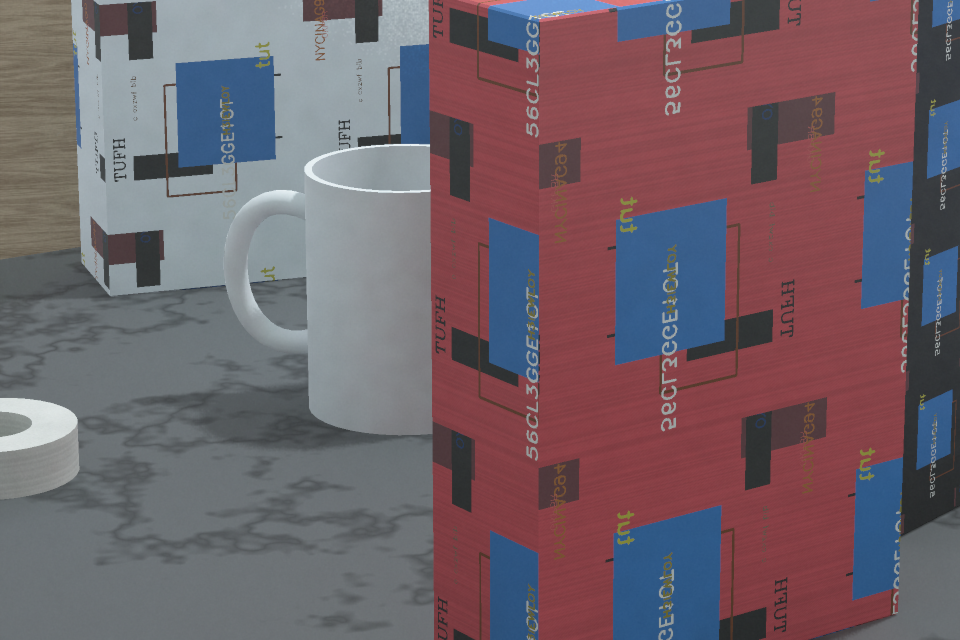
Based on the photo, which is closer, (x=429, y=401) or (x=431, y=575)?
(x=431, y=575)

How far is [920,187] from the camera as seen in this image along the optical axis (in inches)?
46.89

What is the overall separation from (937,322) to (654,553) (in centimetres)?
19.2

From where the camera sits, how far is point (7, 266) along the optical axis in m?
1.578

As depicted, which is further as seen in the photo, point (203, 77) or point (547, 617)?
point (203, 77)

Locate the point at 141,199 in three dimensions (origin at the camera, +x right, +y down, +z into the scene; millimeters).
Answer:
(-153, -55, 1519)

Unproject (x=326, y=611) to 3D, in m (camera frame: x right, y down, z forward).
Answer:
(-0.053, 0.101, 1.158)

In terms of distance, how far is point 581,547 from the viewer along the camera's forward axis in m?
1.060

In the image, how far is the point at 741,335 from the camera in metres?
1.079

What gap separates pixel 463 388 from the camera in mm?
1068

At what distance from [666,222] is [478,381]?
0.256 ft

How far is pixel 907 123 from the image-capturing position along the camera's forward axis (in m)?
1.101

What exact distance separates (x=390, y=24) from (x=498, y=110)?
517mm

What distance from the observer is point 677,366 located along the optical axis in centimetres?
106.6

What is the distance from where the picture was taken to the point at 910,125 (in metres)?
1.102

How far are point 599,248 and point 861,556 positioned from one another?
170 mm

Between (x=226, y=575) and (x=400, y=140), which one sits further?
(x=400, y=140)
